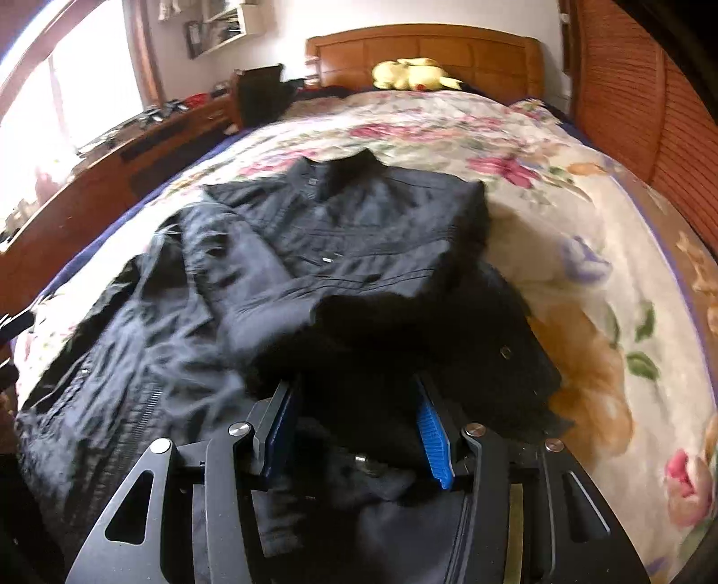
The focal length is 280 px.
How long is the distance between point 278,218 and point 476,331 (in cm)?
28.8

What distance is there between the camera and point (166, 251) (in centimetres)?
28.9

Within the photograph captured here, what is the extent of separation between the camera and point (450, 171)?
0.399 metres

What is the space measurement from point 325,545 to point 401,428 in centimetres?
7.6

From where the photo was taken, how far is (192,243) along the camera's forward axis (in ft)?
0.998

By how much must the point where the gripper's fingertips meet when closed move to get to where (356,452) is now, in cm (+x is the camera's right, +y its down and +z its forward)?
(-0.4, 4.0, 0.3)

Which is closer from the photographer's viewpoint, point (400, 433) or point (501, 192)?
point (400, 433)

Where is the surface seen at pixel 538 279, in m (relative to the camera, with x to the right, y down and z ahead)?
(0.173, -0.028, 0.229)

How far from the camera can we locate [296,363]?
0.362ft

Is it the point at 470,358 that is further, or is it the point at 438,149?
the point at 438,149

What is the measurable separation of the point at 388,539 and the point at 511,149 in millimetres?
674

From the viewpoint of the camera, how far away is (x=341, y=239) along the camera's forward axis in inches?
11.43

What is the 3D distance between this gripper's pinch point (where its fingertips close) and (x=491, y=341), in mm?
87

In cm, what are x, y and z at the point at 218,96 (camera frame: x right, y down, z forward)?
(-104.0, -154.8, 136.5)

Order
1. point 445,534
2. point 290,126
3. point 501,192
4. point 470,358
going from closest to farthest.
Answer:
point 445,534 < point 470,358 < point 501,192 < point 290,126

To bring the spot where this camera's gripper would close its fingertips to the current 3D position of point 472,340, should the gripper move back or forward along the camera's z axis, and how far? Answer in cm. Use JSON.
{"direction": "forward", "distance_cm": 2.9}

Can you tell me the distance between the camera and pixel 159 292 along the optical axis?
0.255 m

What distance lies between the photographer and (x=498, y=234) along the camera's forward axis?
27.6 cm

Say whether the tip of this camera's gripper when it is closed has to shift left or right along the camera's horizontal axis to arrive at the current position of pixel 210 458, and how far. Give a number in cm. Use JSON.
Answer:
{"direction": "left", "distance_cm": 4.2}

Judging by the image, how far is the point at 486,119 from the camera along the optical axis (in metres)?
0.751

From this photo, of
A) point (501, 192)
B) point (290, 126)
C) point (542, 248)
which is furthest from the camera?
point (290, 126)

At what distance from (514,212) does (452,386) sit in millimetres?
277

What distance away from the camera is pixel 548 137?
51.2cm

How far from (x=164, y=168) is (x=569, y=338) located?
1.675m

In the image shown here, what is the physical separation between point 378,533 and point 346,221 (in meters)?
0.299

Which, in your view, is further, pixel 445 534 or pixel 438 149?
pixel 438 149

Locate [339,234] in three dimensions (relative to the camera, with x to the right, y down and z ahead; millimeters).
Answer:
(-24, -82, 297)
